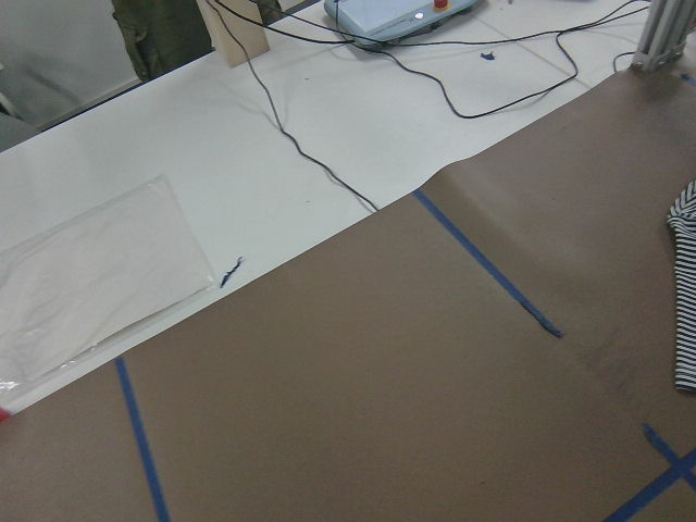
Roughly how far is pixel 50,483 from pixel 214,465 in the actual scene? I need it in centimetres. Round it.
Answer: 17 centimetres
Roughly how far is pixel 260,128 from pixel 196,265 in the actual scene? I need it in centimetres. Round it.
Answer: 31 centimetres
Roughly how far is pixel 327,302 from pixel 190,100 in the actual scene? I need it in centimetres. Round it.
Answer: 65 centimetres
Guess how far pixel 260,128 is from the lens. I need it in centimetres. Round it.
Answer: 93 centimetres
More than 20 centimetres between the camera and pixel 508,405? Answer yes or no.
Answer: yes
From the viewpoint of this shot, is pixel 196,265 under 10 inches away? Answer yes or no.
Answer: no
